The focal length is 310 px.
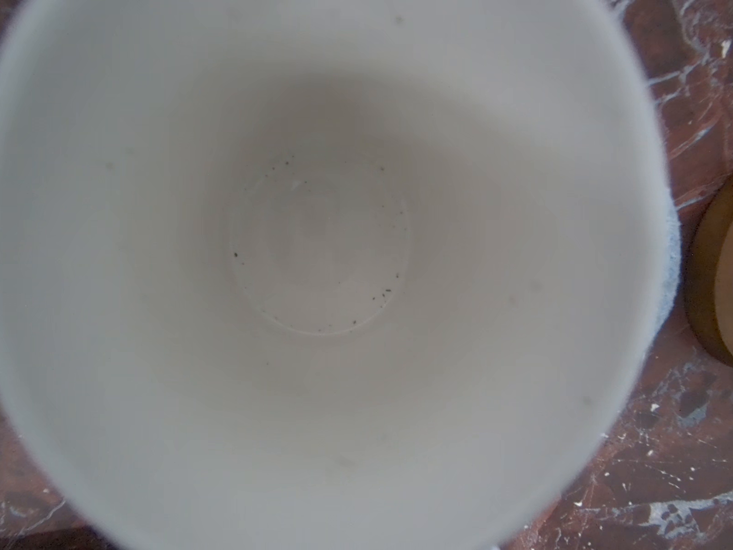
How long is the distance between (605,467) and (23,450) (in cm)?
28.1

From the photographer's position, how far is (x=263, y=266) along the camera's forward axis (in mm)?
117

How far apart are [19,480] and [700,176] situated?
1.092 ft

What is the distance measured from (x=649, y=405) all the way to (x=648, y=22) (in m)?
0.169

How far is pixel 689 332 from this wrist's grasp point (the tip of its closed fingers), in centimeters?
18.9

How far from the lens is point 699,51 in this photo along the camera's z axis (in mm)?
148

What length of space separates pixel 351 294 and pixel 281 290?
0.093ft

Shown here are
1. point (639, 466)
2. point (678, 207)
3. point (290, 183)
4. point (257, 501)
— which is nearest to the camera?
point (257, 501)

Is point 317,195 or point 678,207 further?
point 678,207

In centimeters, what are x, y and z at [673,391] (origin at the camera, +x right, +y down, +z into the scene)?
(15.8, 5.7, 17.6)

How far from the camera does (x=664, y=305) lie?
0.158 m

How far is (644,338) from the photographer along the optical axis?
0.154 ft

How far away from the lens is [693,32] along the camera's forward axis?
14.6 centimetres

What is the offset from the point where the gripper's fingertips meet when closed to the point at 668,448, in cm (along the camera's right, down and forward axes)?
(17.0, 3.7, 8.7)

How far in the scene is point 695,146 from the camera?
0.509 feet

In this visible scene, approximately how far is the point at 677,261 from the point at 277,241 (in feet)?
0.595

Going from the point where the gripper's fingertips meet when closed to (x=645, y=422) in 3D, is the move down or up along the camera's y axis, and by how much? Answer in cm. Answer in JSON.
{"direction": "down", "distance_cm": 2.2}

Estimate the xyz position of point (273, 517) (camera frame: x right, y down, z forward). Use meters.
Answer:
(-0.015, 0.037, 0.050)

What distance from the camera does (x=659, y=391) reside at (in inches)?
6.87

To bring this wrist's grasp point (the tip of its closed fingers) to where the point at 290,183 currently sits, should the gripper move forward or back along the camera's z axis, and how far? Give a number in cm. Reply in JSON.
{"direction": "forward", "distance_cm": 1.8}

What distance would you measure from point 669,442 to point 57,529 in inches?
12.09

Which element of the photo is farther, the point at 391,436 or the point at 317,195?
the point at 317,195

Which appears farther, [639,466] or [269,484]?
[639,466]

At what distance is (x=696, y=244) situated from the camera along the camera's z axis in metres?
0.161

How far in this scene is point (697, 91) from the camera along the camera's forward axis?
5.94 inches

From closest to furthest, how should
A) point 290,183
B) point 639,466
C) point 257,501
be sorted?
point 257,501 → point 290,183 → point 639,466

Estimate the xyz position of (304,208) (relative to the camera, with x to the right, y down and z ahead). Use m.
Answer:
(-0.024, -0.024, 0.116)
